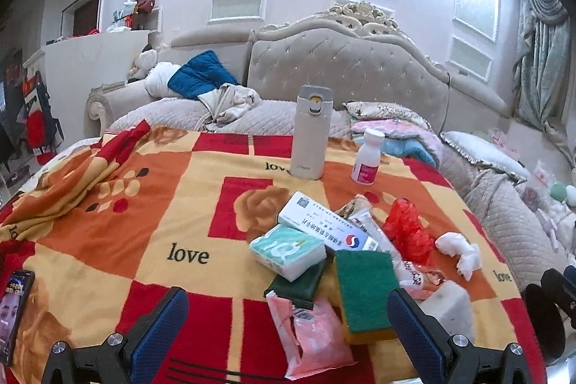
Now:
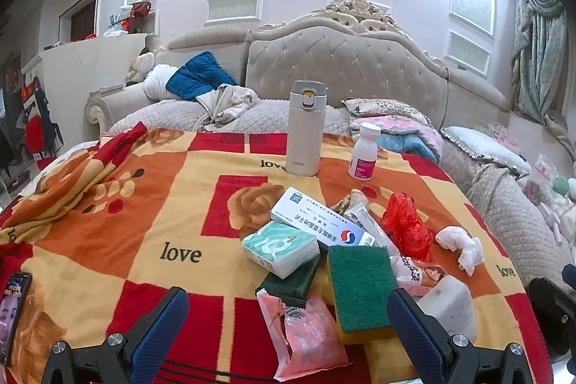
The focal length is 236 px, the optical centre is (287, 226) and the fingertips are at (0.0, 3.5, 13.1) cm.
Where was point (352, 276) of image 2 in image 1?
[358, 279]
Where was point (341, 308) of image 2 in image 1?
[348, 310]
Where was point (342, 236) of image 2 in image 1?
[347, 241]
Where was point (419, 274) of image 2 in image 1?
[420, 278]
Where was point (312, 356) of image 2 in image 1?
[321, 356]
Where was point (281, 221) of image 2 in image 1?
[288, 224]
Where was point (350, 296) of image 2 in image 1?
[357, 299]
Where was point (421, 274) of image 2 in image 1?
[422, 278]
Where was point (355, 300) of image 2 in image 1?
[362, 302]
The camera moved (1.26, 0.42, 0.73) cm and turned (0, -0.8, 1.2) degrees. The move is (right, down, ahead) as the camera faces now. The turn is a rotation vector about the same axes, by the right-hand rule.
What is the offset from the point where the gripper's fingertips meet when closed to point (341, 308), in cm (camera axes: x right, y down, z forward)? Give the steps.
In image 1: (348, 310)
Lens distortion: too large to triangulate
Depth by eye ~ 18.1 cm
Right of the camera ~ 4.3 cm
Down from the camera ~ 6.8 cm
Offset = (right, down, depth) - fingertips = (4.3, 6.8, 18.1) - (0.0, 3.5, 13.1) = (4.3, 3.3, 5.0) cm
Between the fingers? no
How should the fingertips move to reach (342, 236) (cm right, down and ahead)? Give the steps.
In image 1: (347, 241)
Lens distortion: small
Without the rotation = (347, 241) rotated by (0, 0.8, -1.2) degrees = (351, 240)
Disparity in x = 351 - 342 = 9 px, too small to triangulate
Depth by eye ~ 27.0 cm
Right of the camera = (x - centre x) * depth / focal length = (342 - 287) * 27.0 / 236 = 6.3 cm
Down from the camera = (y - centre y) * depth / focal length = (236 - 226) * 27.0 / 236 = 1.1 cm
Offset = (right, down, depth) - fingertips = (6.3, 1.1, 27.0) - (0.0, 3.5, 13.1) = (6.3, -2.4, 13.9) cm
Between the fingers? no
